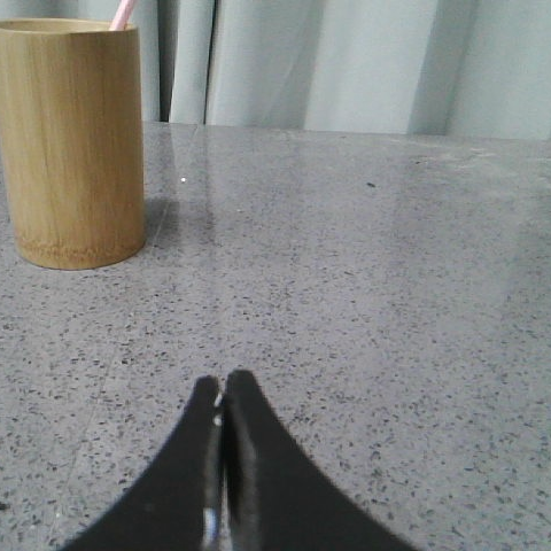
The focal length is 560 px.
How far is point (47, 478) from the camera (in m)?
0.194
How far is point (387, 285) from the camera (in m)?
0.328
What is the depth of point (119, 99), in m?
0.298
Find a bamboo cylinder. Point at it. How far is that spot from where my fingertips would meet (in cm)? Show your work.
Where the fingertips would meet: at (235, 417), depth ≈ 11.7 cm
Bamboo cylinder: at (68, 139), depth ≈ 29.3 cm
Forward = object depth - fingertip depth = 29.3 - 11.7 = 17.6 cm
Right of the fingertips ≈ -8.2 cm
Down from the fingertips ≈ -9.5 cm
Total distance = √(forward² + right² + down²) = √(17.6² + (-8.2)² + (-9.5)²) = 21.6 cm
